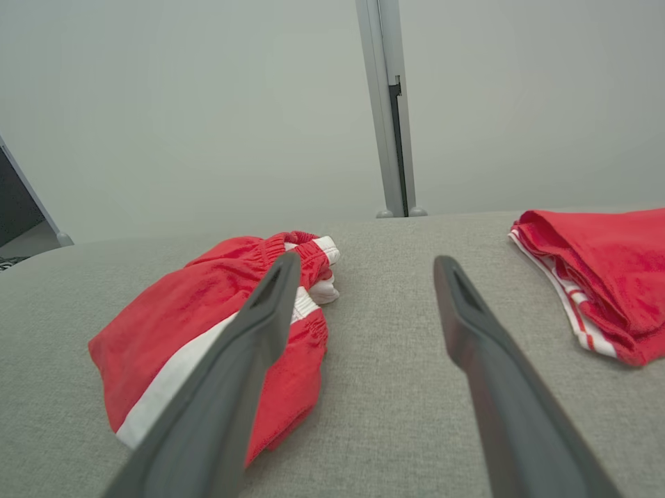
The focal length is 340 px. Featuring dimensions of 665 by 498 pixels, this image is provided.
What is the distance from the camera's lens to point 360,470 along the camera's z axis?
17.5cm

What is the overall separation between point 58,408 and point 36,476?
0.052 meters

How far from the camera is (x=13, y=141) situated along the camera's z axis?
911 mm

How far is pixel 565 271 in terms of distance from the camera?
242mm

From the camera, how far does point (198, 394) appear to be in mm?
66

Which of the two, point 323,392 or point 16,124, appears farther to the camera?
point 16,124

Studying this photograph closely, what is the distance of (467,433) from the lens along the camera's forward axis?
17.5 centimetres

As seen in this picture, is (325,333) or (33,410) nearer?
(325,333)

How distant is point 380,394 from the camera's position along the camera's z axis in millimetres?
206

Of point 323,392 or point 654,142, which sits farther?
point 654,142

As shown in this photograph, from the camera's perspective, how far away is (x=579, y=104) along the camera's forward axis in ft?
1.681

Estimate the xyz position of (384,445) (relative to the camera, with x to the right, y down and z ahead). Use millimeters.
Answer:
(28, 107, 182)

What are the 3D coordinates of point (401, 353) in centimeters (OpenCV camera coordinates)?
(4.7, 7.1, 22.8)

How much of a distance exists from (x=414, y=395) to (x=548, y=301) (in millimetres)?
128

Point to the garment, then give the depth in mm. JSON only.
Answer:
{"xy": [156, 326], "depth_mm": 219}

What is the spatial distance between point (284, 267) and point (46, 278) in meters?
0.532

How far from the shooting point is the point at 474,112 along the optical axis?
1.865ft

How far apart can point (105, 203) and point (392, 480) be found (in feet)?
3.336
